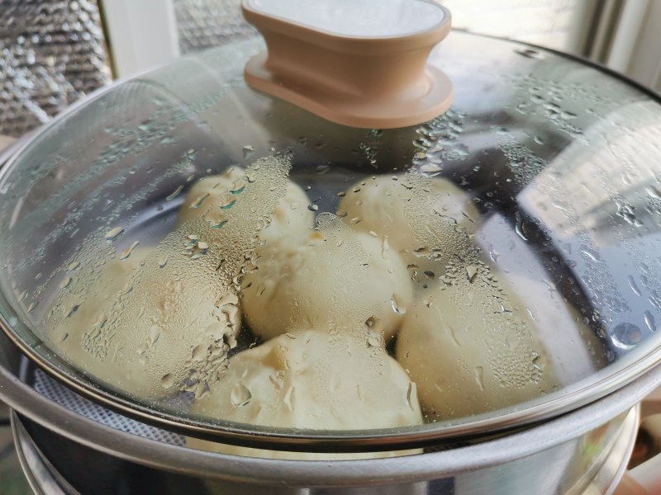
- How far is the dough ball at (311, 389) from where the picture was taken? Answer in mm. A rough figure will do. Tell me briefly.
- About 337 mm.
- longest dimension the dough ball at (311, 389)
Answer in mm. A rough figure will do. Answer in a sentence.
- It comes to about 85 mm.
